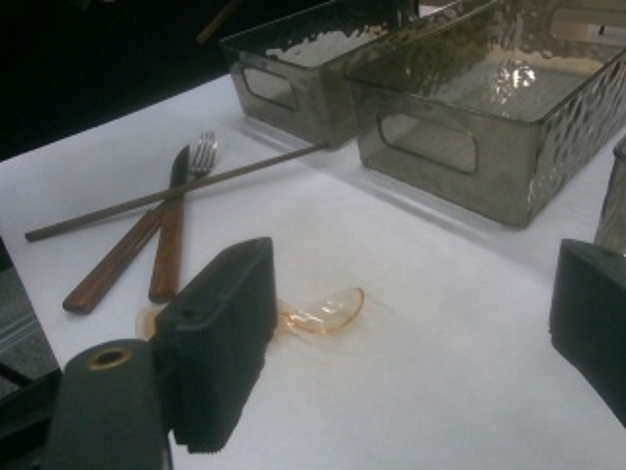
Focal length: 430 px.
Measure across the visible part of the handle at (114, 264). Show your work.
Real size ≈ 9.2 cm
Edge pixels: (71, 311), (161, 215)
Size in pixels = √((161 − 71)² + (311 − 215)²) = 132 px
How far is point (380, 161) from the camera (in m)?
0.336
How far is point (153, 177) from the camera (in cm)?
38.9
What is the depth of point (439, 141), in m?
0.284
